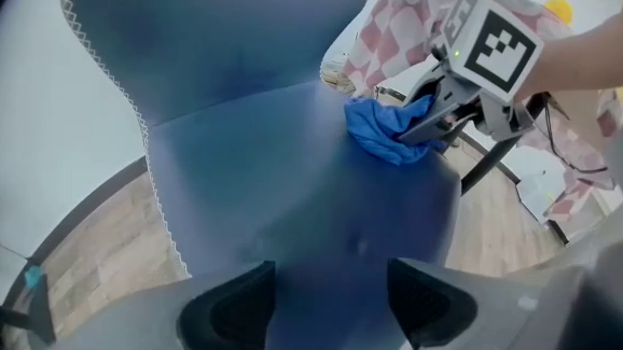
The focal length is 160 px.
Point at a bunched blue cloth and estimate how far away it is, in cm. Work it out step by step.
Pixel: (384, 130)
Opposite edges: (393, 105), (397, 165)
Apparent size = √((397 - 393)² + (165 - 105)²) = 60 px
Real size ≈ 7.6 cm
Depth = focal length × real size / apparent size = 160 × 7.6 / 60 = 20.3 cm
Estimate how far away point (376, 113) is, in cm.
18.8
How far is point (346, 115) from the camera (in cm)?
20.4
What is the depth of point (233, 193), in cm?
13.9
